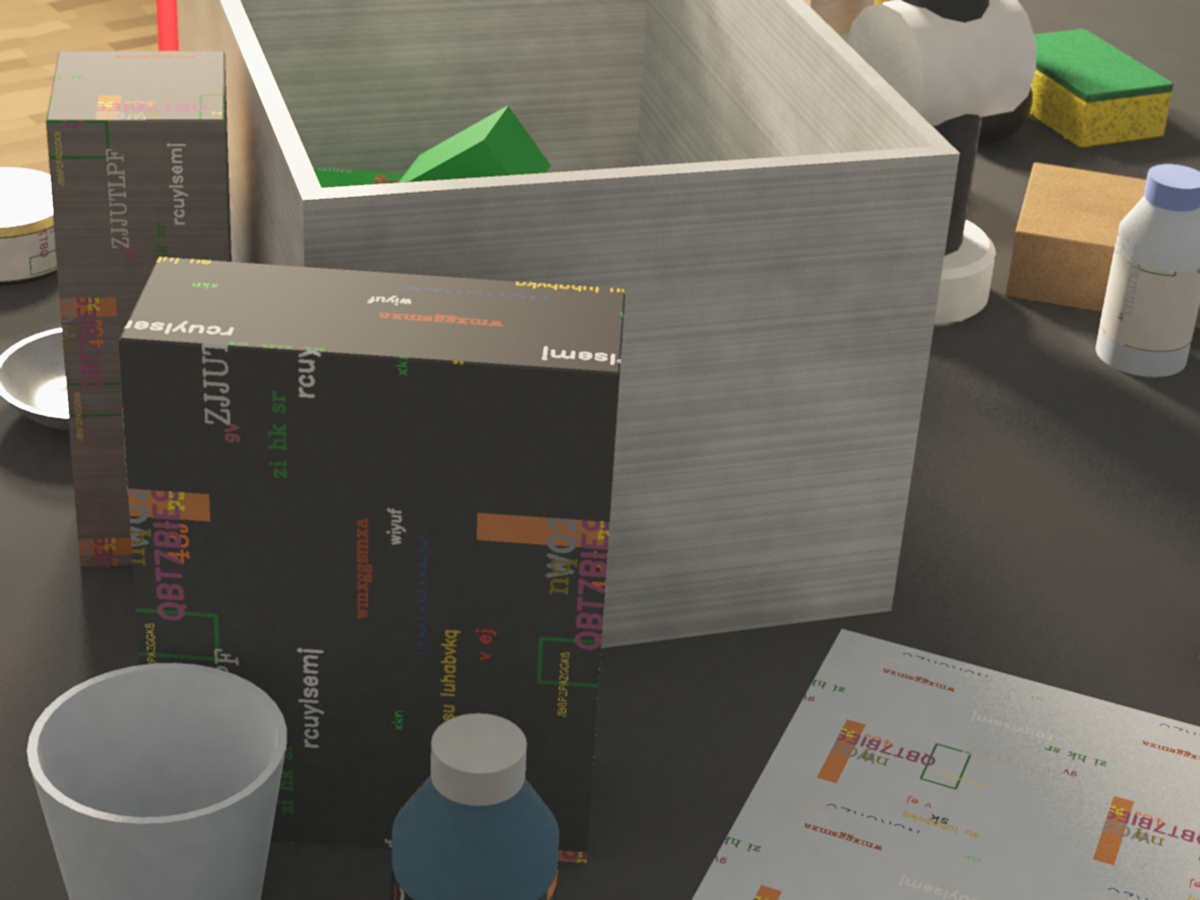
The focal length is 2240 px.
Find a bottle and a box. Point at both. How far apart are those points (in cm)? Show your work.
Bottle: pixel (475, 821), depth ≈ 70.4 cm
Box: pixel (378, 517), depth ≈ 76.6 cm
Gap in the image plane ≈ 10.0 cm
Depth gap = 76.6 − 70.4 = 6.2 cm
Distance = √(gap in the image plane² + depth gap²) = √(10.0² + 6.2²) = 11.8 cm
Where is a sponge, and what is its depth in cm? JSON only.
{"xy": [1096, 91], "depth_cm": 144.4}
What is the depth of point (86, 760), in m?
0.784
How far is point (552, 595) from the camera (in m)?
0.780
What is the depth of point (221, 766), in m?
0.799
